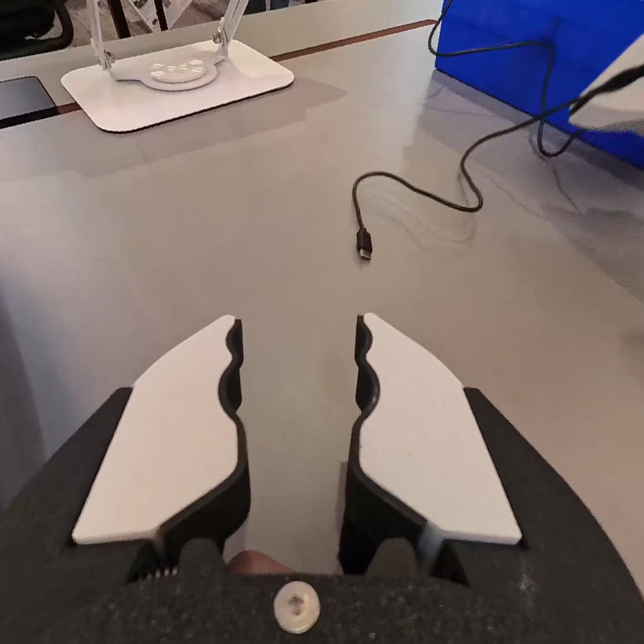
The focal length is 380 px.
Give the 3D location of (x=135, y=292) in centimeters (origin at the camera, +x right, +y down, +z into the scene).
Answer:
(-12.2, -1.7, 23.8)

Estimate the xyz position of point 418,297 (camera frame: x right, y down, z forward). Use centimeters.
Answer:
(6.1, -1.4, 24.8)

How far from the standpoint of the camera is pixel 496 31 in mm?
405

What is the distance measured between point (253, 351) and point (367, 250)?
11.0 cm

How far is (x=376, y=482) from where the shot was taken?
68 mm

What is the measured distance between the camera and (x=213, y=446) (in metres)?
0.074

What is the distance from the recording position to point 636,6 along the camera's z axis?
31.1cm

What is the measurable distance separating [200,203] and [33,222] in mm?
124

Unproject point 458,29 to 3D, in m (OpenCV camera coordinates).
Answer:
(0.144, -0.311, 0.436)

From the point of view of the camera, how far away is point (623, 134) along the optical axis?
1.160 feet

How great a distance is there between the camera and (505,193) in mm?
326

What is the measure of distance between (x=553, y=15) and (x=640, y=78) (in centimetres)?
16.5

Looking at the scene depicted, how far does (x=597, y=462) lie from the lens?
0.185 meters

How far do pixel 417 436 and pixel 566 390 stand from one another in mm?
174

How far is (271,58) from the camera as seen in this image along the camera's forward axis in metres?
0.492

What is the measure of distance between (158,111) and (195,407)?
1.312ft

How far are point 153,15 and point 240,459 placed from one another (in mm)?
2581

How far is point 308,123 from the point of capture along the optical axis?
1.274 ft
